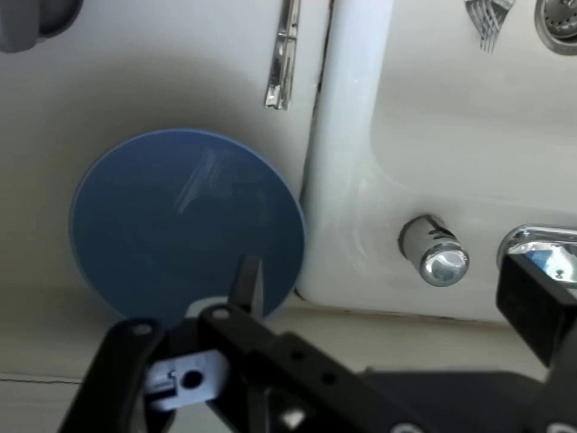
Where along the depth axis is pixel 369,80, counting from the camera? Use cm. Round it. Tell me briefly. Measured from the camera, pixel 369,80 is 34 cm away.
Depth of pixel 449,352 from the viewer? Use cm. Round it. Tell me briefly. The distance from the camera to pixel 449,352 is 41 cm.
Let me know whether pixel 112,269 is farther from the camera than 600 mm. No
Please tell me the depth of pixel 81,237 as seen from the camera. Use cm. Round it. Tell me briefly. The camera sees pixel 81,237 at a depth of 32 cm.
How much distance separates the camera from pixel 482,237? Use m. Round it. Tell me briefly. Pixel 482,237 lies at roughly 0.41 m from the camera.
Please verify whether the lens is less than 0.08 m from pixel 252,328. No
